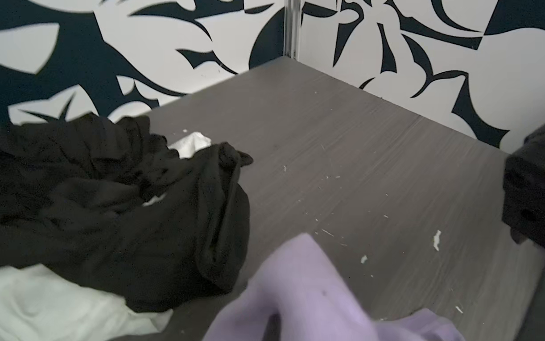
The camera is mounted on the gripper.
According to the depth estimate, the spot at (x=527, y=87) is 53.1 cm from the camera.
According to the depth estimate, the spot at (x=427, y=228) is 41.1 cm from the camera.
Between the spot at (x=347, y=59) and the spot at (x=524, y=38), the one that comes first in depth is the spot at (x=524, y=38).
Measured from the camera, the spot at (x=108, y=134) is 37.8 cm away.
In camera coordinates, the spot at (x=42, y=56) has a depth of 51.1 cm.
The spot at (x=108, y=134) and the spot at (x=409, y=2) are 62.0 cm apart.
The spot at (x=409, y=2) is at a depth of 61.4 cm.
